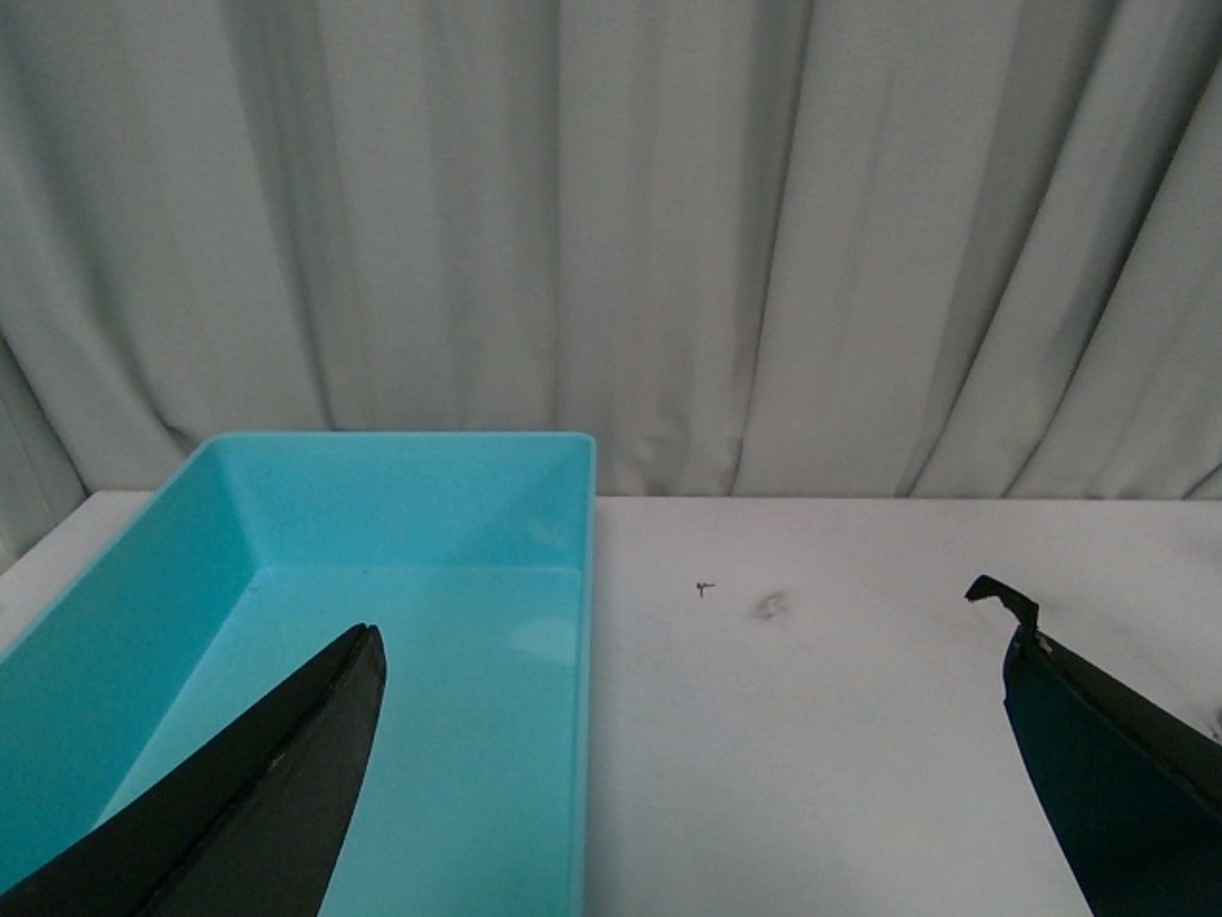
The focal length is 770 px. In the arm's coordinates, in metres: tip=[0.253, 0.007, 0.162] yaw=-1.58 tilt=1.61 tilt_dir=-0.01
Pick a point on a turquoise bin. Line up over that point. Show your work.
Turquoise bin: at (447, 539)
Spot straight below the gripper: below the image
Gap right in the image: about -0.113 m
Gap up in the image: about 0.353 m
Image right, in the arm's axes = (cos(yaw), sin(yaw)) = (cos(-1.58), sin(-1.58)) = (-0.009, -1.000)
Image up, in the arm's axes = (-sin(yaw), cos(yaw)) = (1.000, -0.009)
Move = gap right * image right + gap up * image up = -0.113 * (-0.009, -1.000) + 0.353 * (1.000, -0.009) = (0.354, 0.110) m
New position = tip + move = (0.253, 0.007) + (0.354, 0.110) = (0.607, 0.117) m
Distance to move = sqrt(0.354^2 + 0.110^2) = 0.371 m
Lined up already (within 0.02 m)? 0.371 >= 0.02, so no
